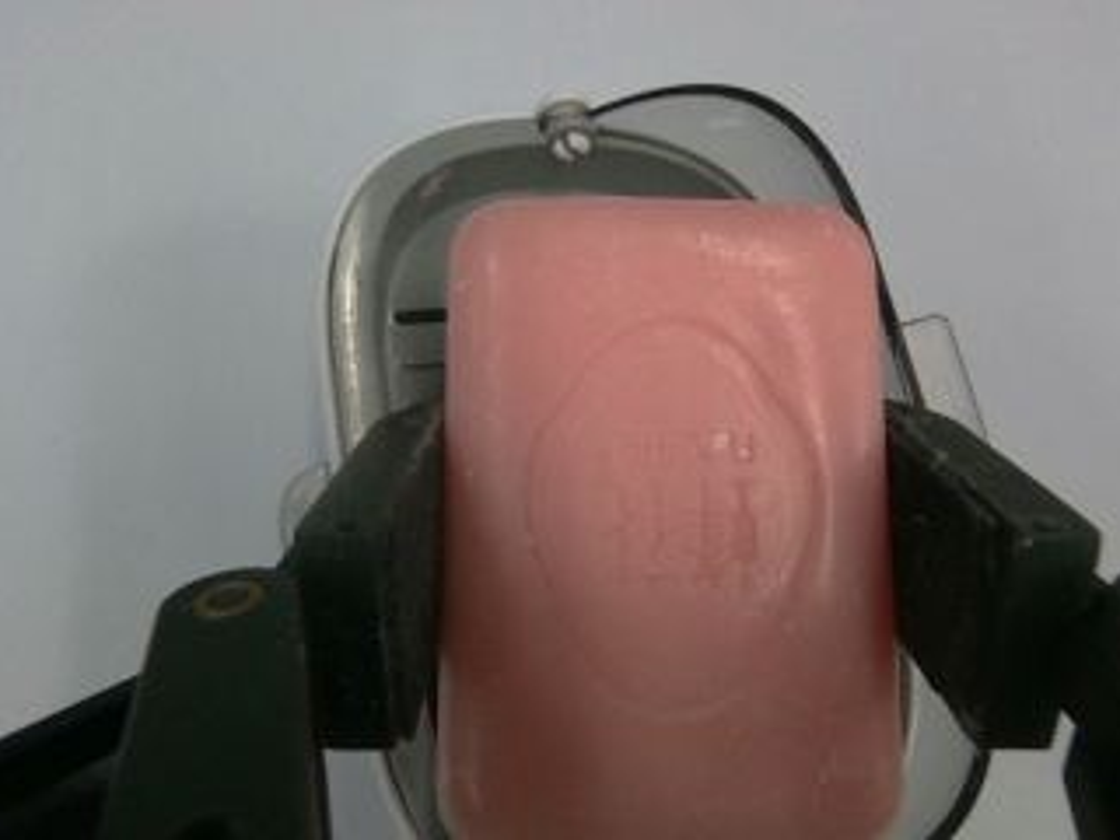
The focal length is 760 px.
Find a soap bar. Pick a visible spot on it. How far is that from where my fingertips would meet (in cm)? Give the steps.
Where the fingertips would meet: pixel (657, 463), depth ~ 11.2 cm
Soap bar: pixel (666, 638), depth ~ 8.0 cm
Ahead = object depth - fingertip depth = 8.0 - 11.2 = -3.2 cm
Right of the fingertips ~ -0.2 cm
Down from the fingertips ~ 1.6 cm
Distance = sqrt(ahead**2 + right**2 + down**2) = sqrt((-3.2)**2 + (-0.2)**2 + 1.6**2) = 3.6 cm
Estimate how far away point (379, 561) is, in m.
0.066
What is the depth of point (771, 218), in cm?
8.6
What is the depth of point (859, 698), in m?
0.080
